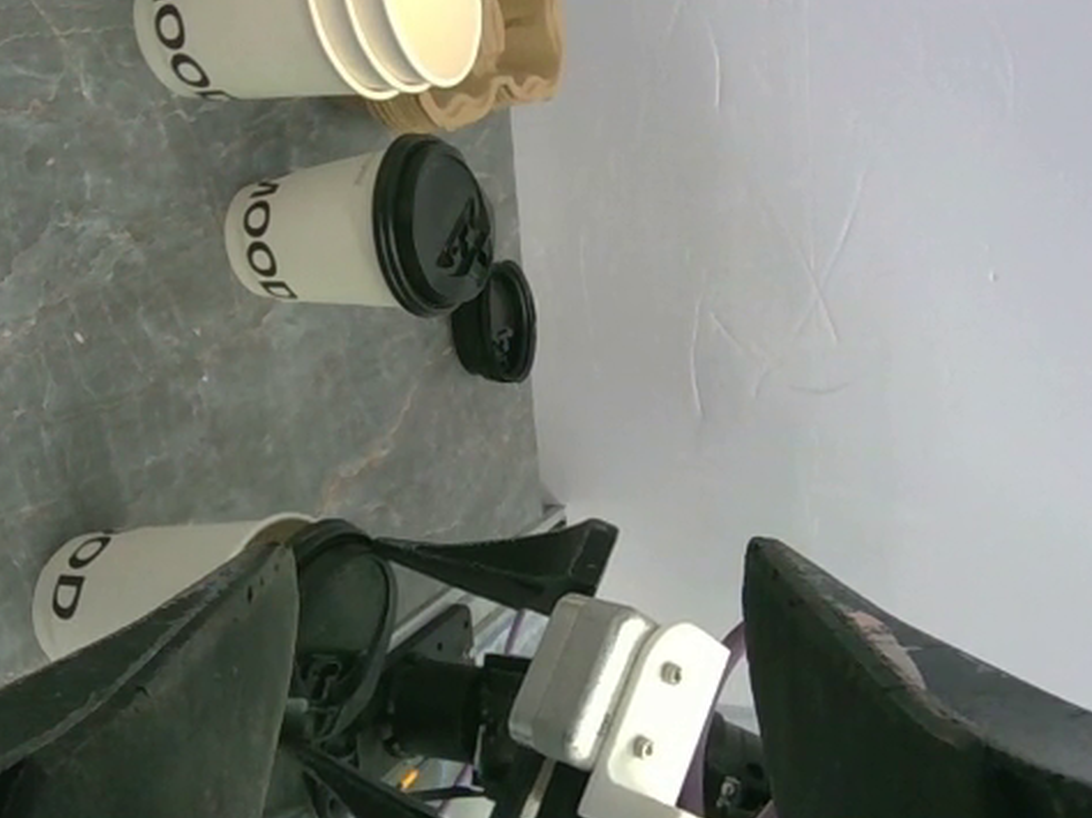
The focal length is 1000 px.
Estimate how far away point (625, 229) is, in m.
0.847
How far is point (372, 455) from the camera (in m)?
0.644
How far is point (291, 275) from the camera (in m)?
0.505
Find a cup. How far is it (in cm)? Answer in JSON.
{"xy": [358, 231], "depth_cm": 46.7}
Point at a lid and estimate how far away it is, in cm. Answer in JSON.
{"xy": [434, 208], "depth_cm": 47.6}
